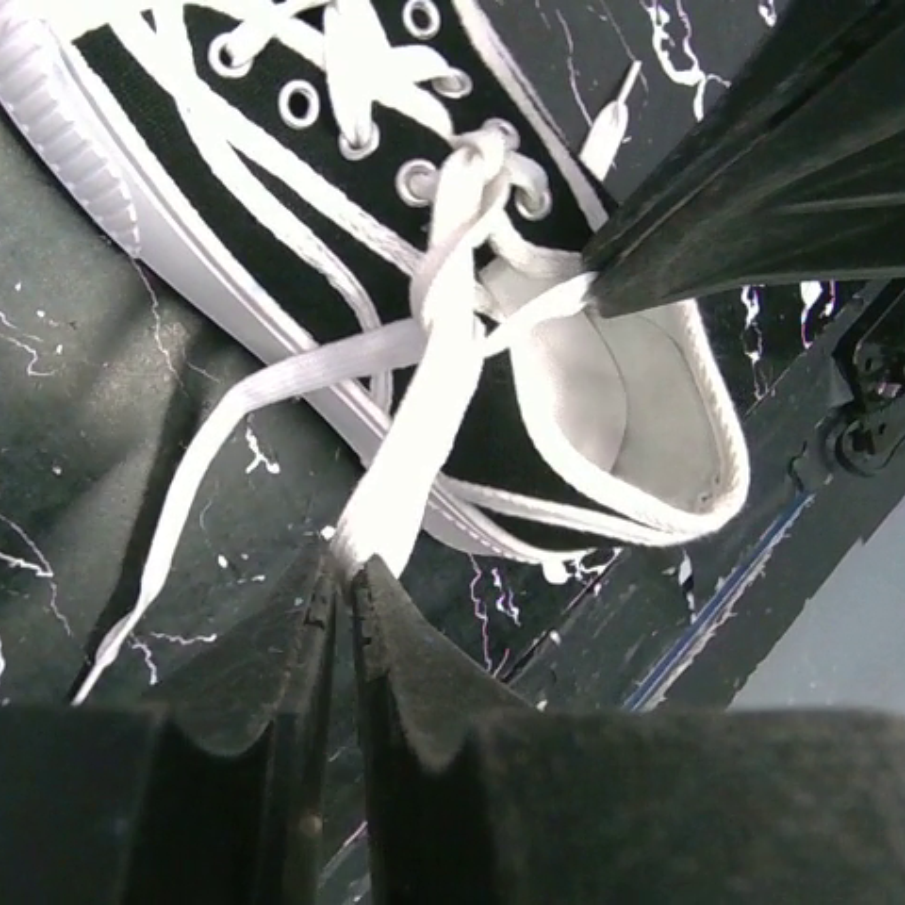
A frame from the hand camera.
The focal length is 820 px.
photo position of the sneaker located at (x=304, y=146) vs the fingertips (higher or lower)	higher
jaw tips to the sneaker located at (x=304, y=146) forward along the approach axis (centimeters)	7
